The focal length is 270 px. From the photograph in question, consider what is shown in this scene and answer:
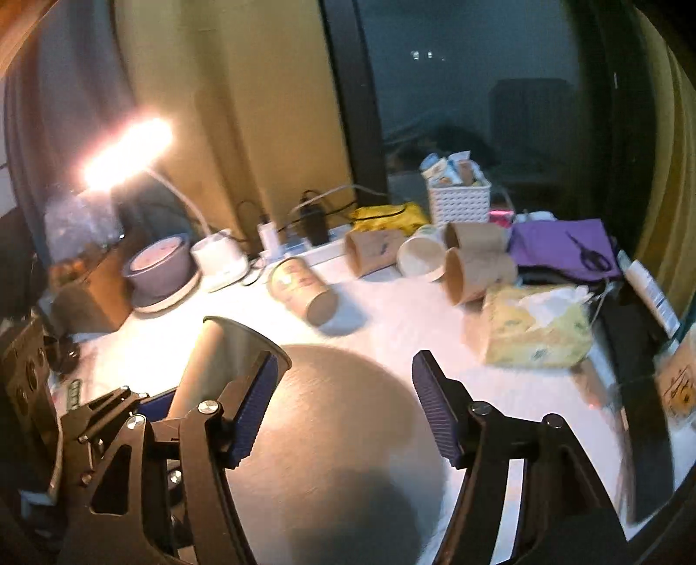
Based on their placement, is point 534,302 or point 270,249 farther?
point 270,249

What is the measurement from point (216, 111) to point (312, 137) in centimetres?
18.2

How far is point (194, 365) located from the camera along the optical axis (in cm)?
13.9

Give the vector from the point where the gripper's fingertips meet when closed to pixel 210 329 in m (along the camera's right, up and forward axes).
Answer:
(-0.084, 0.009, 0.020)

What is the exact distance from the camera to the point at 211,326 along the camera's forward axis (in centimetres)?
15.1

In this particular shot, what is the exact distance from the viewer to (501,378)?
0.229m

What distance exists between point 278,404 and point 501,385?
0.230m

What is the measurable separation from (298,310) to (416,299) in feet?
0.520

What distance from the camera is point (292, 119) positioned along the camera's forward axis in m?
0.380

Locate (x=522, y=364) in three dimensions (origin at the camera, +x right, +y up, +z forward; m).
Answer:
(0.183, -0.081, 0.223)

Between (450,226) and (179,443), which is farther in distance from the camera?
(450,226)

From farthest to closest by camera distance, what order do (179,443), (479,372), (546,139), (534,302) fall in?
(546,139), (479,372), (534,302), (179,443)

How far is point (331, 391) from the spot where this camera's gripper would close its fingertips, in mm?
152

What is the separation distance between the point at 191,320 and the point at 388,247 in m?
0.348

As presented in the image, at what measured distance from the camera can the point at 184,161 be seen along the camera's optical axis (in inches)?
15.12

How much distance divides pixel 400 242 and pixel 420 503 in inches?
13.79

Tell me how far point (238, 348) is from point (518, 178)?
77.3cm

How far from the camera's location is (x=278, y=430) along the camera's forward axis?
23.1 centimetres

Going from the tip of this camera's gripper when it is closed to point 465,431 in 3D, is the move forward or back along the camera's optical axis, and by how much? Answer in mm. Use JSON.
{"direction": "back", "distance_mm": 62}

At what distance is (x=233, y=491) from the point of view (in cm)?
17.6

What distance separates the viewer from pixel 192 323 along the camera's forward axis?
0.399 metres

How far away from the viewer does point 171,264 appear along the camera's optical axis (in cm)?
42.8

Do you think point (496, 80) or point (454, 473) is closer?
point (454, 473)

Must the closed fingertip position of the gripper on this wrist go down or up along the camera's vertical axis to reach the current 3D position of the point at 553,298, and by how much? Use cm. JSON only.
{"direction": "up", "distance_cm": 2.3}

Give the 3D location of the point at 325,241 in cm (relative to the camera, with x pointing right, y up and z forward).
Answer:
(-3.5, 7.9, 48.5)

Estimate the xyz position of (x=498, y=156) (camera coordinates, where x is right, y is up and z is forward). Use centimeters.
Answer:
(39.3, 32.8, 54.6)

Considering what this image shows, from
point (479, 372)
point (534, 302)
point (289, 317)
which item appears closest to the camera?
point (534, 302)
